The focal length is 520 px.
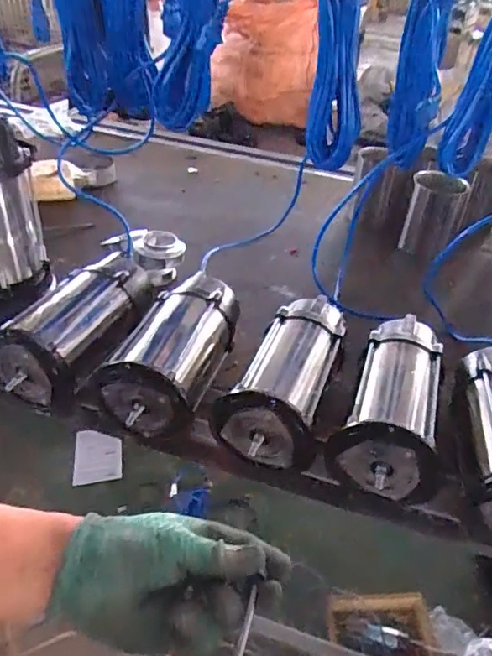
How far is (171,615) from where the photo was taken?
0.363 metres

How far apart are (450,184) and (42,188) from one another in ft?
3.201

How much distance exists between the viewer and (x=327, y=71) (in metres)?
0.732

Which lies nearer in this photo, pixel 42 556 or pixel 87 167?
pixel 42 556

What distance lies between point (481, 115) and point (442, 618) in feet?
3.887

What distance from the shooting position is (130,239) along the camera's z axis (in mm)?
1062

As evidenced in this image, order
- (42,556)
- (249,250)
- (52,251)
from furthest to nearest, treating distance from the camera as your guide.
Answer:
(52,251), (249,250), (42,556)

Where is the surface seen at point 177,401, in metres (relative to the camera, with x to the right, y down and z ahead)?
(-0.088, 0.096, 0.698)

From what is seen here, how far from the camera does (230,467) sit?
751 millimetres

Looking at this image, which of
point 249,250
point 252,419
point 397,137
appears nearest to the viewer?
point 252,419

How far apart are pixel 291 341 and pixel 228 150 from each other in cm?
114.4

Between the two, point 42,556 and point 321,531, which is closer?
point 42,556

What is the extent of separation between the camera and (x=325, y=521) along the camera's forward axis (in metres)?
1.537

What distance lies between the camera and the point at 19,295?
85.3cm

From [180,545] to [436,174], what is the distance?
1023 millimetres

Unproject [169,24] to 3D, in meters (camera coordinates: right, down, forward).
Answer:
(-0.107, -0.427, 0.733)

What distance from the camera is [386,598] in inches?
52.98

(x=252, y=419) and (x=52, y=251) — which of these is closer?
(x=252, y=419)

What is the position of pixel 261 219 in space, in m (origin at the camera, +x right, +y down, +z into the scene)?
(0.041, -0.273, 1.303)

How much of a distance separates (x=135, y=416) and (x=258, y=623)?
27.47 inches

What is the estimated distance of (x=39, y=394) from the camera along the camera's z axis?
76.4cm

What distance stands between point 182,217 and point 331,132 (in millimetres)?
572

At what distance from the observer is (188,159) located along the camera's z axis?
157.7 cm
